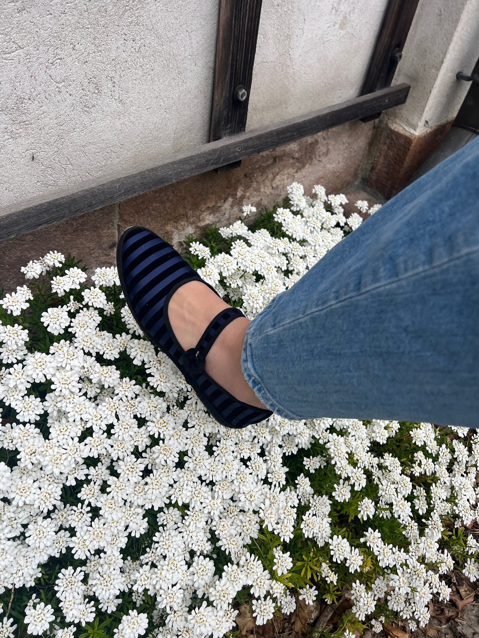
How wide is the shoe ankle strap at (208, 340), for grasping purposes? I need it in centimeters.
About 1.4 centimeters.

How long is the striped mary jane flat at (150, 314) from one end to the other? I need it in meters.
It comes to about 0.242 meters.

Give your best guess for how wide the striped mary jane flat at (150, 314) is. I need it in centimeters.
roughly 8.6 centimeters

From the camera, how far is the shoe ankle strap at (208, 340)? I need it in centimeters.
Around 54.1 centimeters.

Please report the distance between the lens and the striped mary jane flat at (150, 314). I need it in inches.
The striped mary jane flat at (150, 314) sits about 23.3 inches away.

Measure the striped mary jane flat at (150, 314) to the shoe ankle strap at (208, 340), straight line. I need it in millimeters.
Straight line: 86 millimeters.

